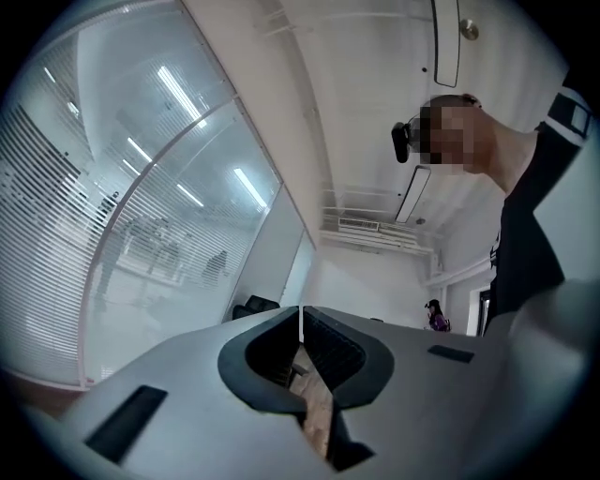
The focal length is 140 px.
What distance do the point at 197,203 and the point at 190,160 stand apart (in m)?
0.243

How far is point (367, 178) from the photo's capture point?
199.1cm

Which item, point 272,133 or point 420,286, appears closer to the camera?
point 272,133

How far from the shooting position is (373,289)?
2553 mm

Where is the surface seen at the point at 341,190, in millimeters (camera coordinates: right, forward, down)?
(757, 2401, -859)

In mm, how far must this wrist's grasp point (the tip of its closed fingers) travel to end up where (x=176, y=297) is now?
940

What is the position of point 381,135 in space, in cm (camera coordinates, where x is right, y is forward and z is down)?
(98.6, 134.3, -124.9)

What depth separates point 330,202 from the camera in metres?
2.787

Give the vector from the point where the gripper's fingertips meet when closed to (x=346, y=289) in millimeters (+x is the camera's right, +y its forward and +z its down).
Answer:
(938, 2569, 968)

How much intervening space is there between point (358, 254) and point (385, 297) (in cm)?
105.8

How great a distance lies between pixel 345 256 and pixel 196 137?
119.78 inches

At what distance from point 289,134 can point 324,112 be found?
1.763 ft

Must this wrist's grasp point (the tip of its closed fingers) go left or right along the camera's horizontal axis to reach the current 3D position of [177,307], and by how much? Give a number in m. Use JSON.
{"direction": "left", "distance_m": 0.735}

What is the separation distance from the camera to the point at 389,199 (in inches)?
85.58

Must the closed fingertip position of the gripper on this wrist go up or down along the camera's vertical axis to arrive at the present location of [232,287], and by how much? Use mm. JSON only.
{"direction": "down", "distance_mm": 339}

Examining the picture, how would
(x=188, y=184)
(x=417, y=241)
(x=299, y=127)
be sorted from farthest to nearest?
1. (x=417, y=241)
2. (x=299, y=127)
3. (x=188, y=184)

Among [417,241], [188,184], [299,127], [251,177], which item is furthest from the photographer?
[417,241]

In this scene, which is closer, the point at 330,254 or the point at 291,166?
the point at 291,166

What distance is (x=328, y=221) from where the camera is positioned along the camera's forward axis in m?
3.072

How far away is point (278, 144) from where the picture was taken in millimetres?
1213

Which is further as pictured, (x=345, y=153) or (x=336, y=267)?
(x=336, y=267)

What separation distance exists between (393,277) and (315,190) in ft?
7.620

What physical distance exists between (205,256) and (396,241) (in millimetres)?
2894

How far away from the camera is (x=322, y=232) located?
2.972 metres

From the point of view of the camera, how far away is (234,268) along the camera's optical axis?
41.22 inches

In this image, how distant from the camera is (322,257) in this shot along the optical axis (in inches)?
121.98

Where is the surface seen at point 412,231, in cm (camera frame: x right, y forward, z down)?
(227.0, 241.1, -15.2)
